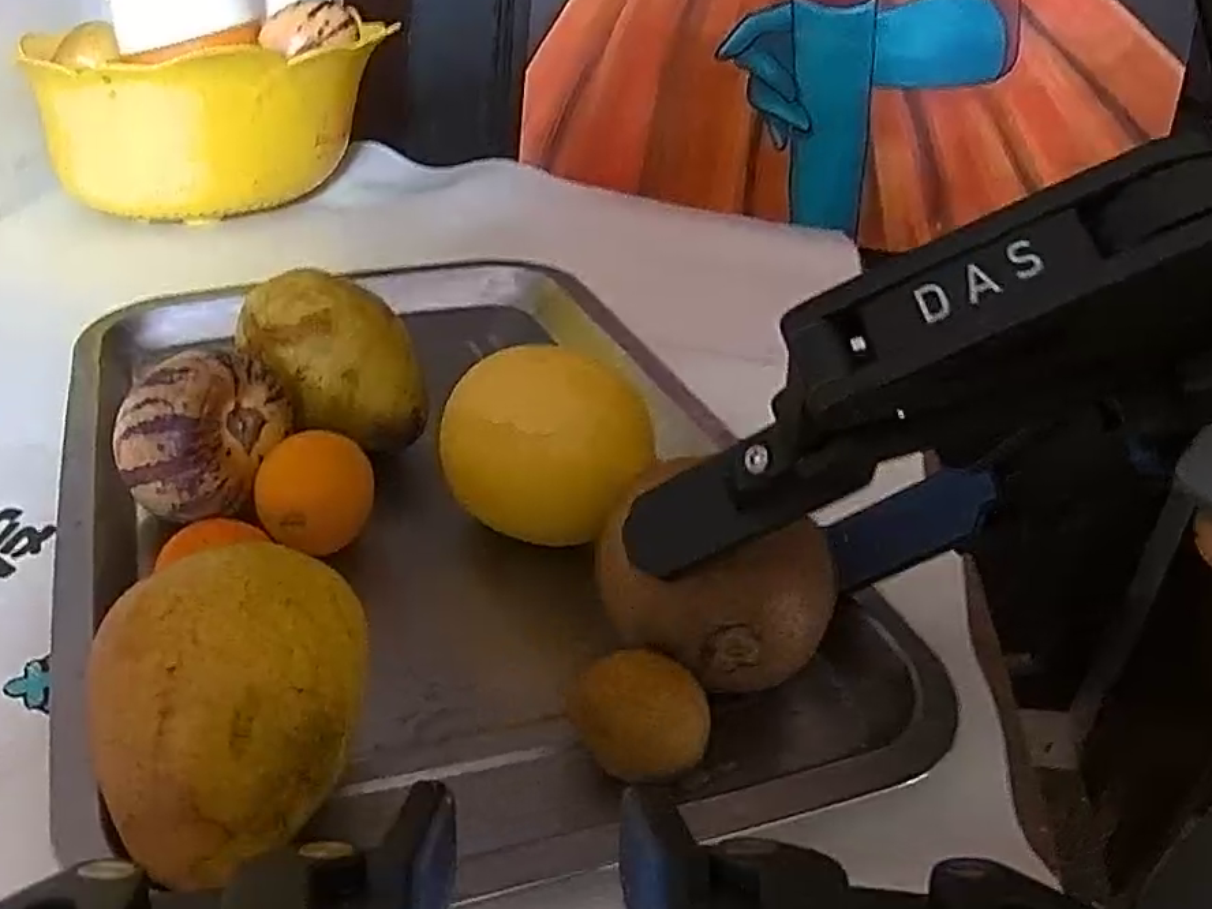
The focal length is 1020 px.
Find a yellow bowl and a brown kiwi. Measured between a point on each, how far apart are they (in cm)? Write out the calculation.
Yellow bowl: at (227, 127), depth ≈ 44.4 cm
Brown kiwi: at (636, 707), depth ≈ 20.2 cm
Difference across the image ≈ 29.4 cm
Depth difference = 44.4 - 20.2 = 24.2 cm
Total distance = √(difference across the image² + depth difference²) = √(29.4² + 24.2²) = 38.1 cm
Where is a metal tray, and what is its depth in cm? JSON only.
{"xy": [485, 627], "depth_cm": 25.5}
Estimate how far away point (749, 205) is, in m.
0.833
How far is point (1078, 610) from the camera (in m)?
1.061
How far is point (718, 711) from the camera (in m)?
0.234
